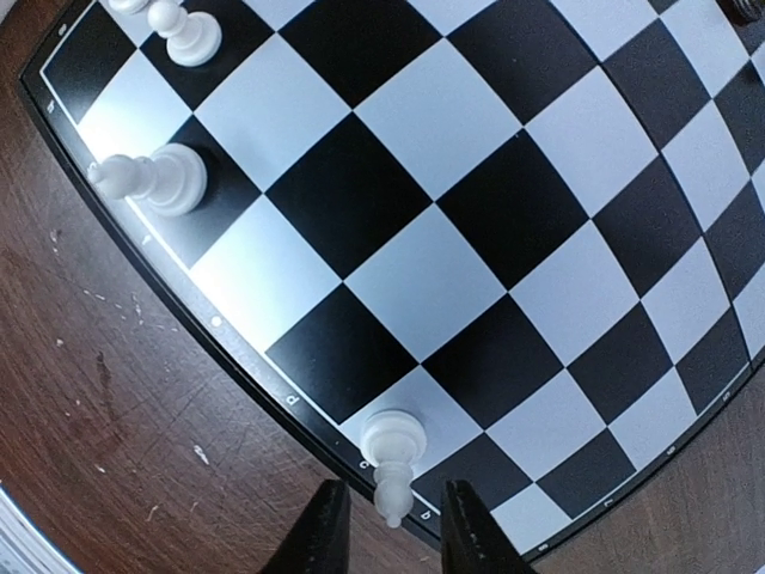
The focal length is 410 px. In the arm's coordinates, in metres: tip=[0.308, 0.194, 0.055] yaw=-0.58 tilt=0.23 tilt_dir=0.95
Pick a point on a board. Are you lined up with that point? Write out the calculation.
Board: pixel (479, 218)
Spot straight below the gripper: (395, 501)
Gap right in the picture ≈ 0.024 m
Gap up in the picture ≈ 0.068 m
Picture right, in the arm's axes = (cos(yaw), sin(yaw)) = (cos(-0.58), sin(-0.58)) = (0.836, -0.548)
Picture up, in the arm's axes = (-sin(yaw), cos(yaw)) = (0.548, 0.836)
Move = gap right · picture right + gap up · picture up = 0.024 · (0.836, -0.548) + 0.068 · (0.548, 0.836) = (0.057, 0.044) m
Target = tip + move = (0.308, 0.194) + (0.057, 0.044) = (0.365, 0.238) m
Length of the move = √(0.057² + 0.044²) = 0.072 m
Lined up (within 0.02 m)? 0.072 ≥ 0.02, so no
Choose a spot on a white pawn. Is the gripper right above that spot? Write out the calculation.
White pawn: pixel (171, 179)
Spot straight below the gripper: (395, 501)
Gap right in the picture ≈ -0.055 m
Gap up in the picture ≈ 0.081 m
Picture right, in the arm's axes = (cos(yaw), sin(yaw)) = (cos(-0.58), sin(-0.58)) = (0.836, -0.548)
Picture up, in the arm's axes = (-sin(yaw), cos(yaw)) = (0.548, 0.836)
Move = gap right · picture right + gap up · picture up = -0.055 · (0.836, -0.548) + 0.081 · (0.548, 0.836) = (-0.002, 0.098) m
Target = tip + move = (0.308, 0.194) + (-0.002, 0.098) = (0.306, 0.292) m
Length of the move = √((-0.002)² + 0.098²) = 0.098 m
Lined up (within 0.02 m)? 0.098 ≥ 0.02, so no
